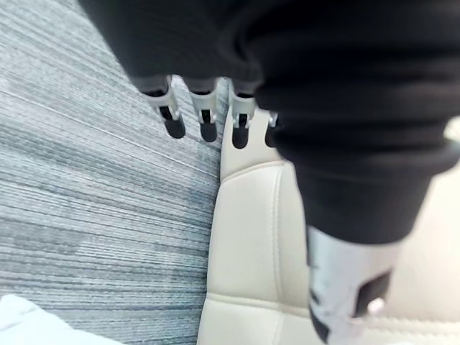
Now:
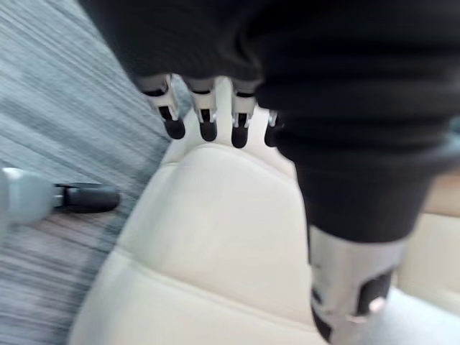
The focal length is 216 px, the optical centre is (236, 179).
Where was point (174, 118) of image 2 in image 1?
on the gripper
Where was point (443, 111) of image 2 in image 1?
on the gripper
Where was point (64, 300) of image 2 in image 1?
out of view
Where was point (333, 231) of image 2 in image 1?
on the gripper
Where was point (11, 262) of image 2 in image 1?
out of view
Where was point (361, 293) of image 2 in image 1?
on the gripper
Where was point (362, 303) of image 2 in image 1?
on the gripper
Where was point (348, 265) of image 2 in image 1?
on the gripper
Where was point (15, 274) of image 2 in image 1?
out of view
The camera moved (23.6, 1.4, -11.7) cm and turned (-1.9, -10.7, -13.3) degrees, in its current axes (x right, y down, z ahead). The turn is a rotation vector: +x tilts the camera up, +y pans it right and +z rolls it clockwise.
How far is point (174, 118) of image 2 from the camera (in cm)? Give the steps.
Same point in image 1: it moves with the camera, so can't triangulate
Estimated depth ≈ 16.0 cm
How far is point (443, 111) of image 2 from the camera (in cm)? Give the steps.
Same point in image 1: it moves with the camera, so can't triangulate
Estimated depth ≈ 4.1 cm
